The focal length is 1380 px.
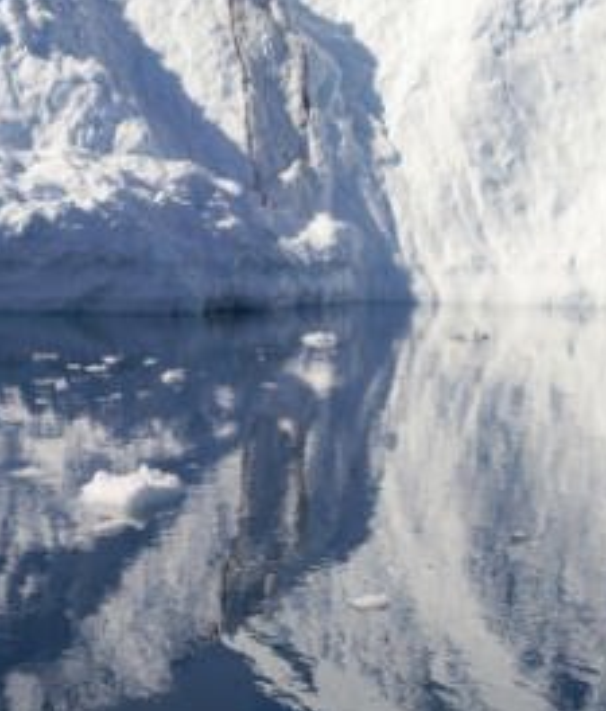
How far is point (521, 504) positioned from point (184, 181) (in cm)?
3608

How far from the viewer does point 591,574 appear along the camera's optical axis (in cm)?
1568

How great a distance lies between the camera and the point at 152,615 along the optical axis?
14.3 m

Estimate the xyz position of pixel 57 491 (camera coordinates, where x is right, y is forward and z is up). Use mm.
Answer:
(-3395, 19851, -1885)

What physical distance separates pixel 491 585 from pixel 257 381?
18.2 metres

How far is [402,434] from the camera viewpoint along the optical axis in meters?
25.5

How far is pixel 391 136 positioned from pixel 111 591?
5891cm

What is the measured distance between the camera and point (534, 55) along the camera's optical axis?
69382mm

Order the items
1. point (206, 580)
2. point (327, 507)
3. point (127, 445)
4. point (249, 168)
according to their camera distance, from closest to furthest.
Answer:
point (206, 580), point (327, 507), point (127, 445), point (249, 168)

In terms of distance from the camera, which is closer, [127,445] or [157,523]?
[157,523]

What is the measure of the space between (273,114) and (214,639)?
181 feet

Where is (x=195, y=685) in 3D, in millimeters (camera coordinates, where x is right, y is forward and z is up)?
(-931, 12486, -2903)

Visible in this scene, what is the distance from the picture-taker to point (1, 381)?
3203 cm

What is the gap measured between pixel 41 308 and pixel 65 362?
1651cm

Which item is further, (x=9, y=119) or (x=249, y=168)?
(x=249, y=168)

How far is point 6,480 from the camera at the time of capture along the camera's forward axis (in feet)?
67.6

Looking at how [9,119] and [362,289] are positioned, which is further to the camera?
[362,289]

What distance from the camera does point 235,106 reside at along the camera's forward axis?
214ft

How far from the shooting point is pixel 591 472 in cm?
2175

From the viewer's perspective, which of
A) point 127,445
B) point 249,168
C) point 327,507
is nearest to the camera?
point 327,507

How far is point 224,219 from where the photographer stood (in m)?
53.5

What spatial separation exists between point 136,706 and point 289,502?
25.0 ft

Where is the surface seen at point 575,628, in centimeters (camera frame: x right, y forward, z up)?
(274, 1379, -275)
